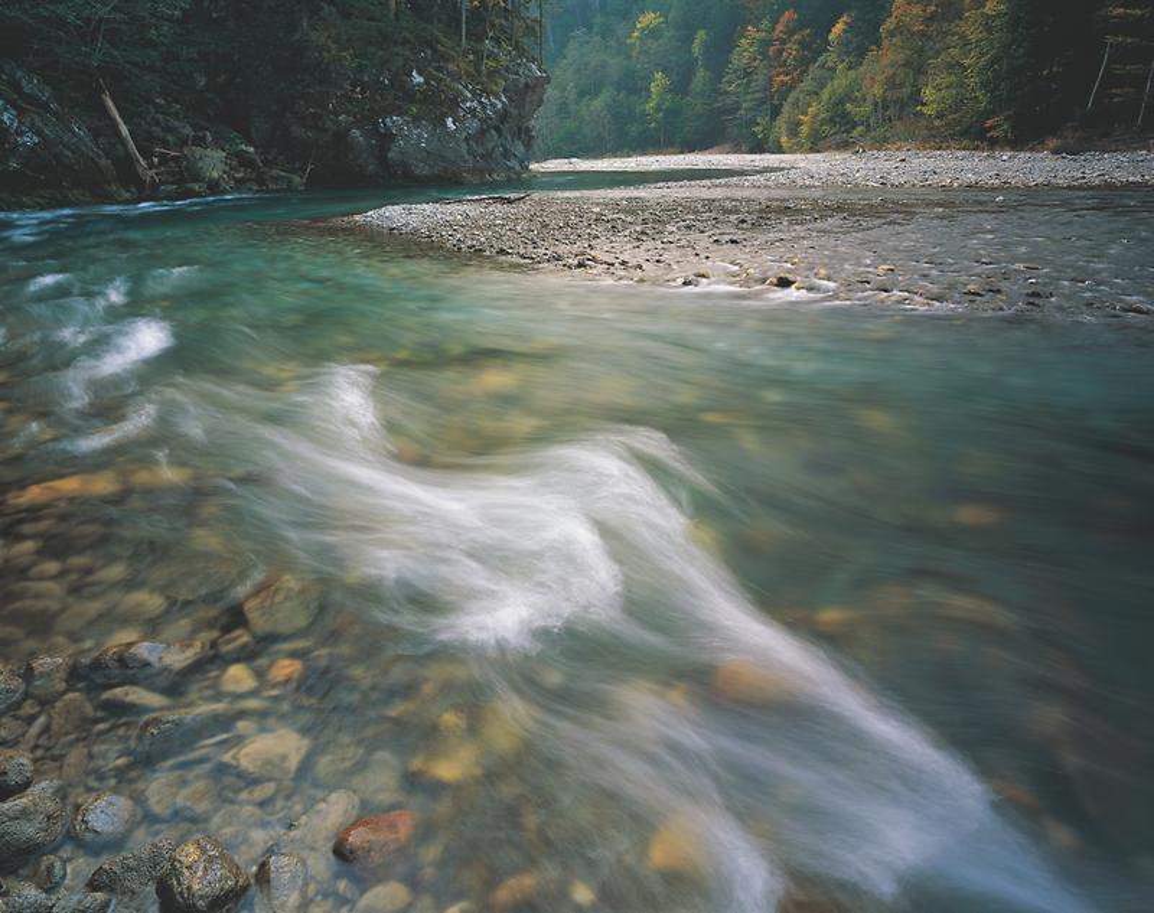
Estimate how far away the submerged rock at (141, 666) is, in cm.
166.0
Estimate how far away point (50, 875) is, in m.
1.149
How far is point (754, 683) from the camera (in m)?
1.737
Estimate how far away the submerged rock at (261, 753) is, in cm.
143.1
